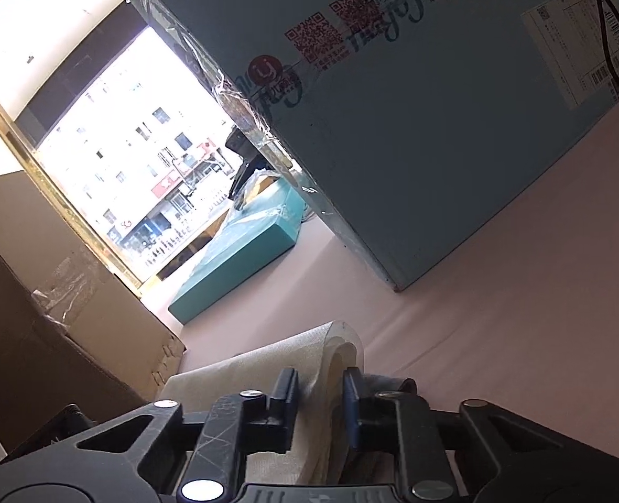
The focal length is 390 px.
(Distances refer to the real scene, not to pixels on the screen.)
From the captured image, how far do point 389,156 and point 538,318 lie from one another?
11.4 cm

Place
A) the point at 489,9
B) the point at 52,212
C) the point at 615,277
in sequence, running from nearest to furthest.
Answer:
the point at 615,277 < the point at 489,9 < the point at 52,212

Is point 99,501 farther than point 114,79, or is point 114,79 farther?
point 114,79

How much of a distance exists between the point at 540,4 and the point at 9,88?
144.36 inches

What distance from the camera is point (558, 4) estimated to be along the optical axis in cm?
19.1

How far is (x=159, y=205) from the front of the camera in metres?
3.364

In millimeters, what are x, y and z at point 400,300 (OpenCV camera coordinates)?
(53, 28, 225)

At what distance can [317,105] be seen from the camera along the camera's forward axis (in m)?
0.193

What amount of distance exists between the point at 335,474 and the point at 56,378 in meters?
0.277

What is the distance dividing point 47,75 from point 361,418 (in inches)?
155.58

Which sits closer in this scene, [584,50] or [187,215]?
[584,50]

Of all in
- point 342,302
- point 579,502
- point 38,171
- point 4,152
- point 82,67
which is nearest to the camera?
point 579,502

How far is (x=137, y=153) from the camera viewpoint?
3.201m

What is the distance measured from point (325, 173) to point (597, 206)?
0.147m

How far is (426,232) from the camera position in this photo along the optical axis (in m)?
0.221

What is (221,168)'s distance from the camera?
11.133ft

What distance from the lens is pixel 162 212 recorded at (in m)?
3.381

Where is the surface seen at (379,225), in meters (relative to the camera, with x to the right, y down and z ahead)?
(0.039, -0.015, 0.216)

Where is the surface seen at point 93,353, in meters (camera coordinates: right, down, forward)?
(-0.181, 0.082, 0.283)

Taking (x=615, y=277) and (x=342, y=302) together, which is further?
(x=342, y=302)

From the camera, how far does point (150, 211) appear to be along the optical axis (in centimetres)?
336.3

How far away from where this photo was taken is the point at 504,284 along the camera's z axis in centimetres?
17.5

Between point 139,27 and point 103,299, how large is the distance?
3.492m
